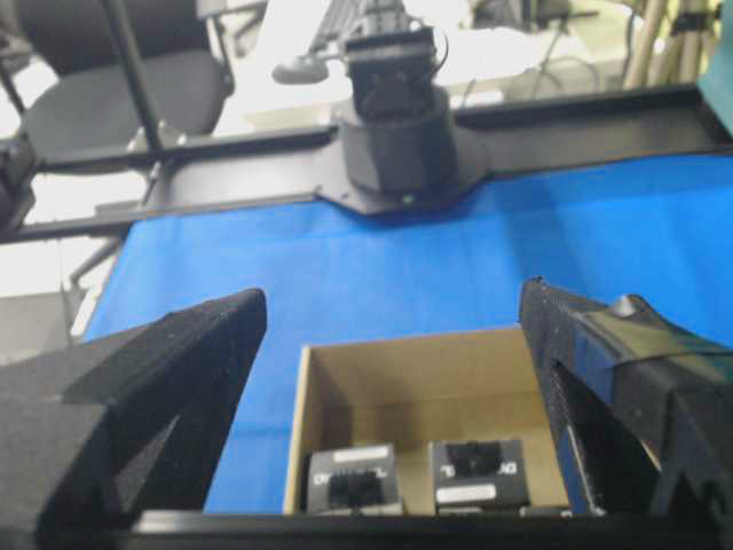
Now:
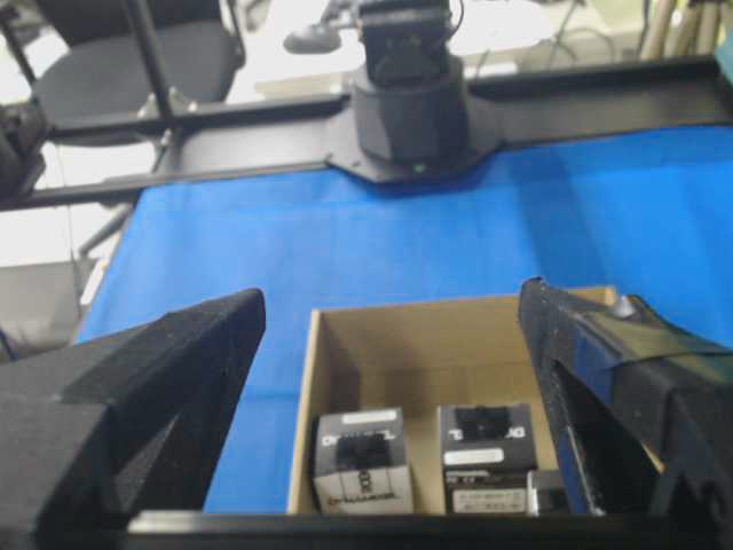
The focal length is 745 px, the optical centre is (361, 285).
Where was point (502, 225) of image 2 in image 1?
[490, 255]
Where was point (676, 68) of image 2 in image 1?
[659, 96]
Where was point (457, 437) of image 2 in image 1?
[449, 473]
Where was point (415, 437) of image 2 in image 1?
[407, 474]
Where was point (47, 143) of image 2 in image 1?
[37, 175]
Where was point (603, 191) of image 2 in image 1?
[589, 221]
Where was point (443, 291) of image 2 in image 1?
[433, 323]
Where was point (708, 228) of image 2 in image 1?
[694, 257]
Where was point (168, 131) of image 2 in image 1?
[158, 163]
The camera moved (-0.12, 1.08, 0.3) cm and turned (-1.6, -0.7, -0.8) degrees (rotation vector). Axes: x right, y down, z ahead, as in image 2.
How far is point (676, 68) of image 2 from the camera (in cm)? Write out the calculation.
In image 1: (659, 96)
Lens distortion: small
Corrected for the turn = (659, 96) rotated by (1.6, 0.7, 0.8) degrees = (675, 77)
Parallax in y = 77 - 68 = 9 px, too small to triangulate
Depth by eye ~ 91.3 cm
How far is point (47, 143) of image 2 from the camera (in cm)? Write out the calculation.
In image 1: (37, 175)
Lens distortion: small
Corrected for the turn = (37, 175) rotated by (1.6, 0.7, 0.8) degrees = (48, 150)
Parallax in y = 150 - 143 = 7 px, too small to triangulate
Depth by eye ~ 97.4 cm
